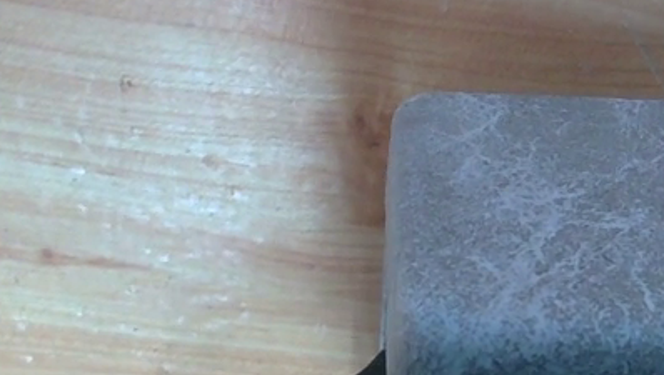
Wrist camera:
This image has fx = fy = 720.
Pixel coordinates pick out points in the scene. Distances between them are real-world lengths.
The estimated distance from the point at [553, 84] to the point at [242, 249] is 7.0 cm.
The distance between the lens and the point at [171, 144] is 14.5 cm.
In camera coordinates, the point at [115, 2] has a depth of 13.6 cm.
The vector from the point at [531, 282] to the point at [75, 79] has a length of 9.9 cm.
